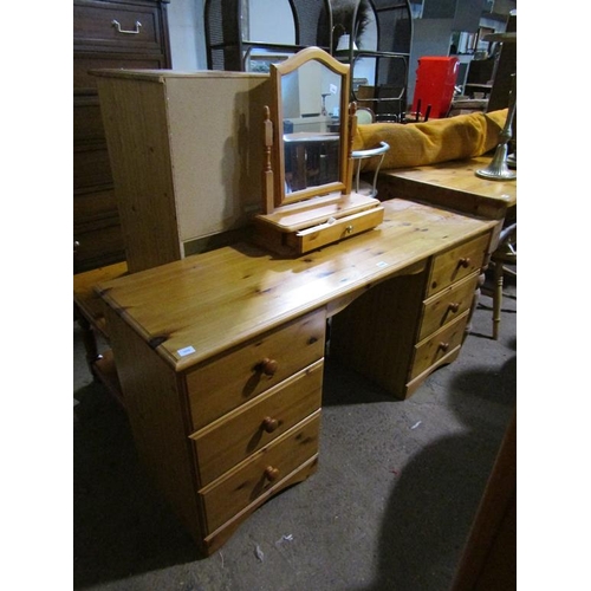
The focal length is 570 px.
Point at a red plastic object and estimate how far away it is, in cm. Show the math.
Location: (435, 85)
Edges: (429, 117), (442, 57)
Size in pixels = √((442 − 429)² + (117 − 57)²) = 61 px
Physical size ≈ 42.6 cm
Depth = focal length × physical size ÷ size in pixels = 570 × 42.6 ÷ 61 = 398.1 cm
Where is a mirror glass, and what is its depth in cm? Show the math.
Location: (310, 127)
Edges: (306, 197), (315, 47)
Size in pixels = √((315 − 306)² + (197 − 47)²) = 150 px
Physical size ≈ 47.1 cm
Depth = focal length × physical size ÷ size in pixels = 570 × 47.1 ÷ 150 = 179.0 cm
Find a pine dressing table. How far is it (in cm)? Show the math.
Location: (262, 290)
Edges: (220, 545), (273, 66)
Size in pixels = √((273 − 220)² + (545 − 66)²) = 482 px
Physical size ≈ 139.8 cm
Depth = focal length × physical size ÷ size in pixels = 570 × 139.8 ÷ 482 = 165.3 cm
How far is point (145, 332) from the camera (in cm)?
138.5
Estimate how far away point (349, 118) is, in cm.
188.1
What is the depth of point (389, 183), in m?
2.514
